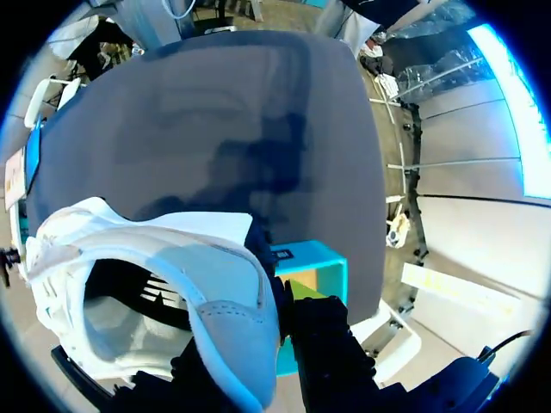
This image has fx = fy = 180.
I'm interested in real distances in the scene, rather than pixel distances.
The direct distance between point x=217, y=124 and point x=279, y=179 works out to 19.4 centimeters.
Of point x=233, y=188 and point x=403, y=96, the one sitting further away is point x=403, y=96.
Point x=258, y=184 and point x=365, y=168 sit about 28.8 centimeters from each other.
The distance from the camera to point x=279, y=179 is 40.3 centimeters.
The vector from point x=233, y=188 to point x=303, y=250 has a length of 19.8 centimeters.
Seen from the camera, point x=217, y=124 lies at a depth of 37.0 centimeters.
